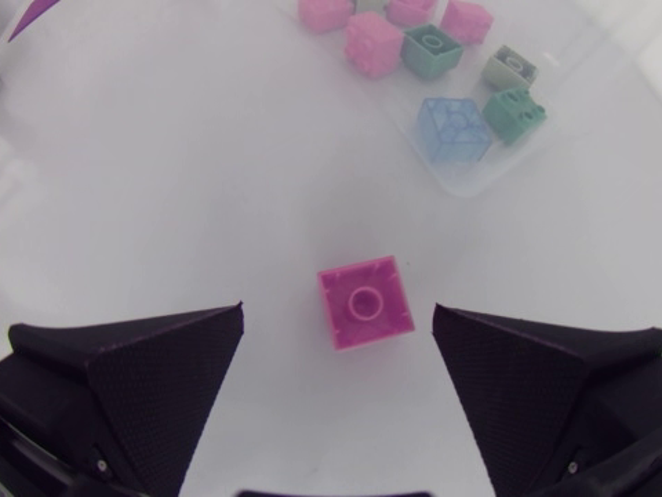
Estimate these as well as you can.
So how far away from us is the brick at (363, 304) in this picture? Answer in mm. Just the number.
123
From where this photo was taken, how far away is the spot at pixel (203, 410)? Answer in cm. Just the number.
7.6
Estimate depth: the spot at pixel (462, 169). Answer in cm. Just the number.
16.3
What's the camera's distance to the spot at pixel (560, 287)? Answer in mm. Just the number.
146
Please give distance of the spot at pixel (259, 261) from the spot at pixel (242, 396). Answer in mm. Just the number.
64
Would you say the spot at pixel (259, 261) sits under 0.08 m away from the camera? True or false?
False.
